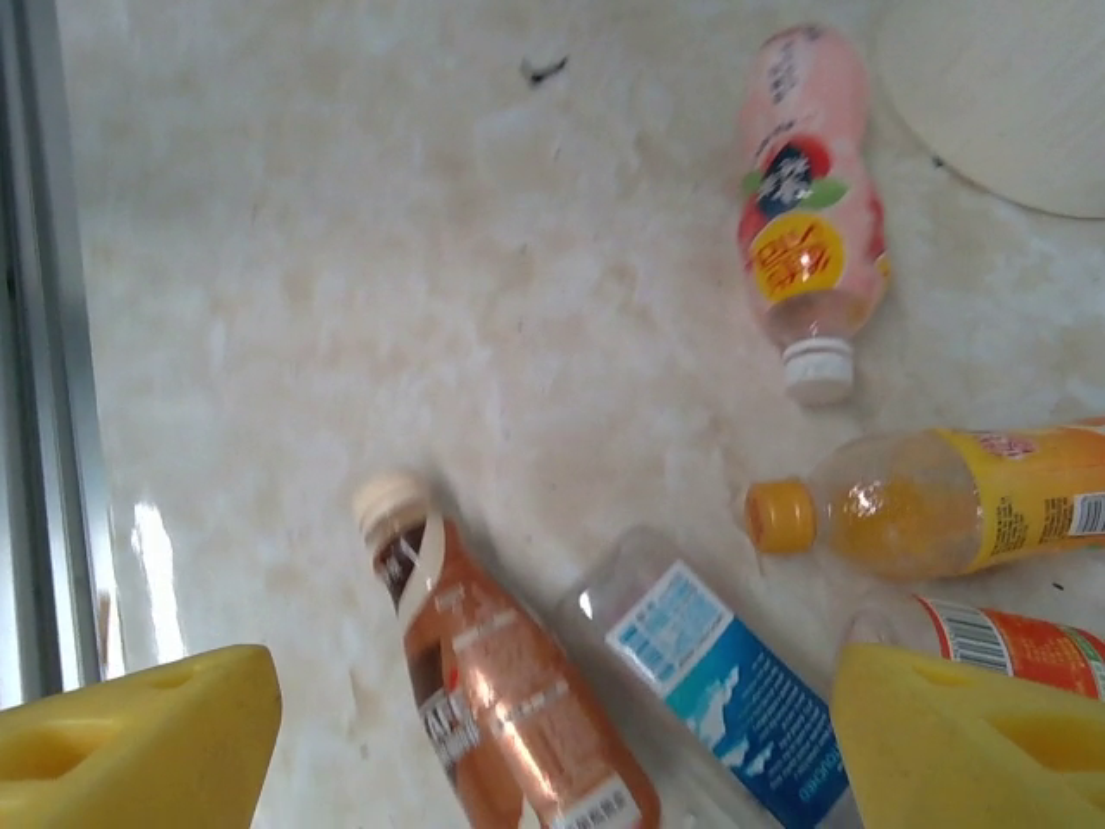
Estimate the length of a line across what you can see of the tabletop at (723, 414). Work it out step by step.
Actual size ≈ 48.5 cm
Opposite edges: (101, 414), (1078, 414)
Size in pixels = 1078 − 101 = 977 px
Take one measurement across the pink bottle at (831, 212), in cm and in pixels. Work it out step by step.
Actual size ≈ 6.6 cm
Opposite edges: (738, 222), (882, 207)
Size in pixels = √((882 − 738)² + (222 − 207)²) = 145 px
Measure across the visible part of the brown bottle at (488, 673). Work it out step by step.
Actual size ≈ 5.2 cm
Opposite edges: (422, 717), (548, 634)
Size in pixels = √((548 − 422)² + (717 − 634)²) = 151 px
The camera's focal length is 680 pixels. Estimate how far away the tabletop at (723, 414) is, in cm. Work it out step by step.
Depth = focal length × actual size / size in pixels = 680 × 48.5 / 977 = 33.8 cm
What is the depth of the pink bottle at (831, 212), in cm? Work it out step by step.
Depth = focal length × actual size / size in pixels = 680 × 6.6 / 145 = 31.0 cm
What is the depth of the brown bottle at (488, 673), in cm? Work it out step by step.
Depth = focal length × actual size / size in pixels = 680 × 5.2 / 151 = 23.4 cm
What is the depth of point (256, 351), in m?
0.32
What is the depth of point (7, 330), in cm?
32.5
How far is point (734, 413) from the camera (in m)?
0.34
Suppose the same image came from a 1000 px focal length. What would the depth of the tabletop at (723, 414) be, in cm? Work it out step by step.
Depth = focal length × actual size / size in pixels = 1000 × 48.5 / 977 = 49.6 cm
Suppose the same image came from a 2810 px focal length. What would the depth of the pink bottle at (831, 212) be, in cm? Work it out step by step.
Depth = focal length × actual size / size in pixels = 2810 × 6.6 / 145 = 127.9 cm
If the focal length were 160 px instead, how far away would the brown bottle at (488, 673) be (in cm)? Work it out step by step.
Depth = focal length × actual size / size in pixels = 160 × 5.2 / 151 = 5.5 cm
